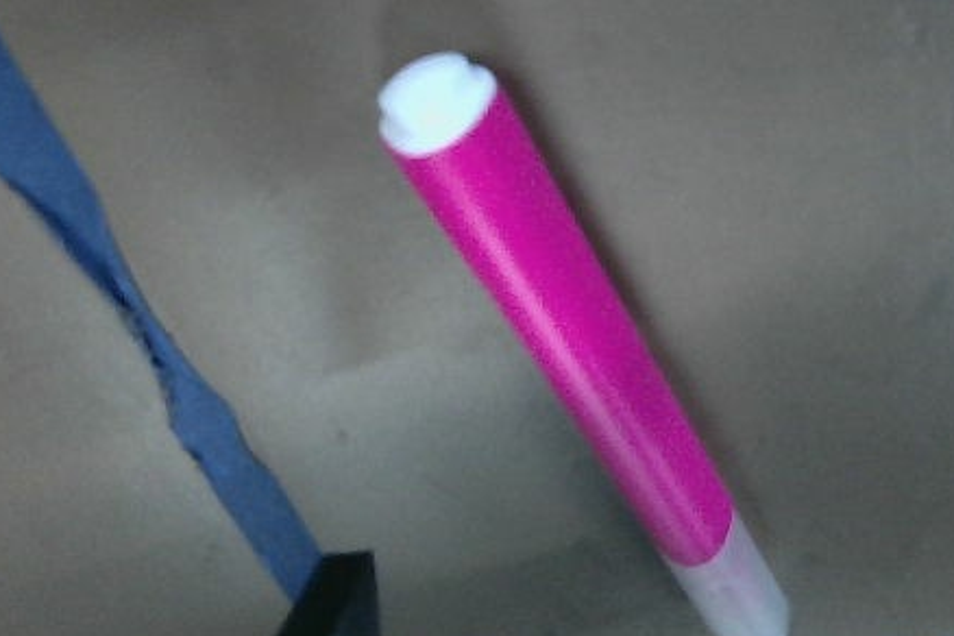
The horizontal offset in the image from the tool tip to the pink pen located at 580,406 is 1.6 cm to the left.
